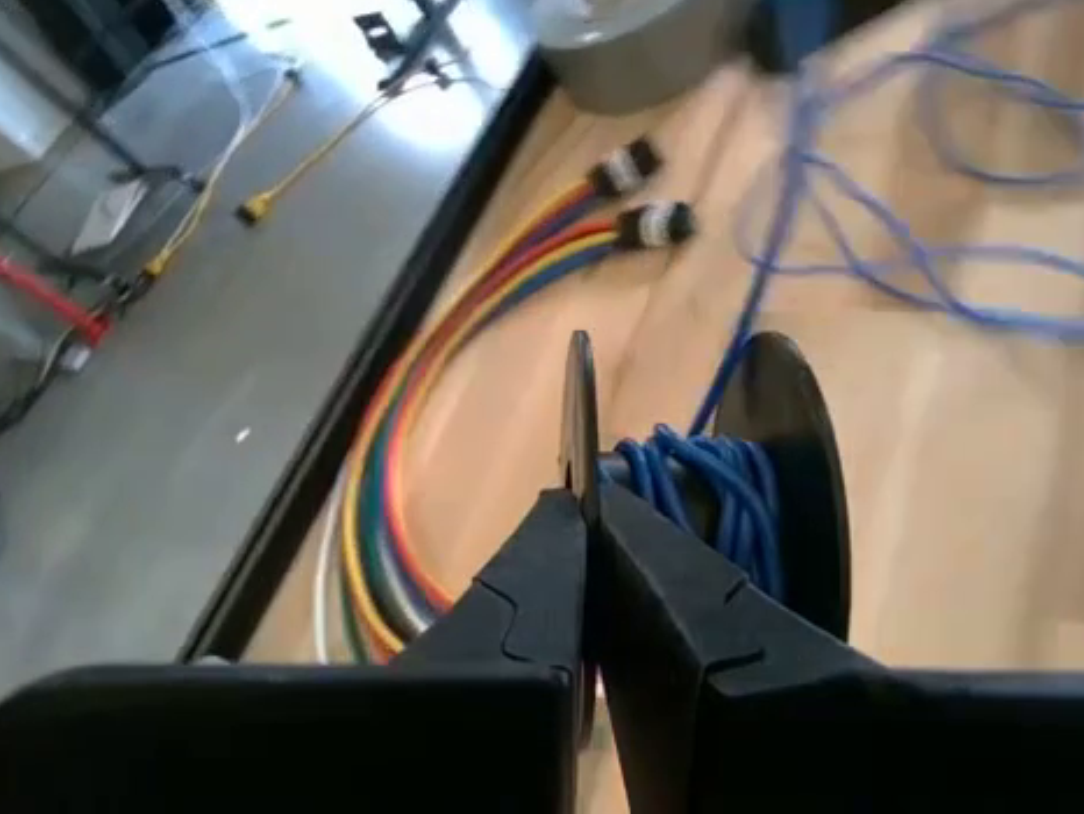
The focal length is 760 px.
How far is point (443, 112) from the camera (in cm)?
241.1
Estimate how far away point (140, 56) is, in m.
4.04
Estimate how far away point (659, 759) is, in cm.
7.3
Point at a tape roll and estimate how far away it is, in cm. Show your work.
Pixel: (631, 45)
Endpoints: (538, 45), (733, 45)
Size in pixels = 733 − 538 = 195 px
Real size ≈ 11.5 cm
Depth = focal length × real size ÷ size in pixels = 760 × 11.5 ÷ 195 = 44.8 cm
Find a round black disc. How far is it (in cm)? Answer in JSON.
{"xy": [771, 415], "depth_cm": 13.3}
